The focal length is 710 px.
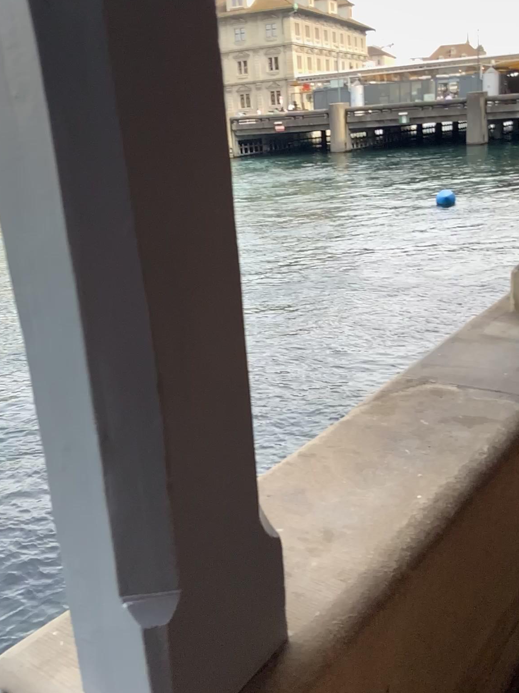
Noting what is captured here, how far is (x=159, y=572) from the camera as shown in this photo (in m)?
0.87

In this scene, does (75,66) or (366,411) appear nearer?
(75,66)

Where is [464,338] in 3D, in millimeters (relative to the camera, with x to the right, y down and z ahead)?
(674, -27, 2331)

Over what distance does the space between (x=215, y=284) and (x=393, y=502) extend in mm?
783

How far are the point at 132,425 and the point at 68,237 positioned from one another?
22cm

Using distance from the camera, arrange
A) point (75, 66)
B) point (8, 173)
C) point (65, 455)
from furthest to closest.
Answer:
1. point (65, 455)
2. point (8, 173)
3. point (75, 66)

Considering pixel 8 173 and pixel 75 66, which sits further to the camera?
pixel 8 173

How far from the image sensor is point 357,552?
1.30 m

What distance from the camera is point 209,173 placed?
80cm

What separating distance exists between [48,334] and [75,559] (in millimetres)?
318

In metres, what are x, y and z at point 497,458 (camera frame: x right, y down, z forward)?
(0.55, 0.26, 1.65)

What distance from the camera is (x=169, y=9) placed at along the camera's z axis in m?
0.73

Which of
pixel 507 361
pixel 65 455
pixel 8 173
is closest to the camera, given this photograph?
pixel 8 173

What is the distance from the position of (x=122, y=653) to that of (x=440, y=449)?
958 mm

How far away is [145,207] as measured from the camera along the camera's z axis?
0.75 meters

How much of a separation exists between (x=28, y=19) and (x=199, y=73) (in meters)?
0.18

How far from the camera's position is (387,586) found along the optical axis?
1.25m

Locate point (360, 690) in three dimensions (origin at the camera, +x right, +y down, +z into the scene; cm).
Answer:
(17, 58, 120)

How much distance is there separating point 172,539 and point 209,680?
24 cm

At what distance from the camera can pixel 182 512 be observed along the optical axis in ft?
2.84

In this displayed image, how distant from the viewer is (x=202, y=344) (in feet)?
2.79

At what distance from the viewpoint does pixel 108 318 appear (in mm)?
764

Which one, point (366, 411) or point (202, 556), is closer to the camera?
point (202, 556)
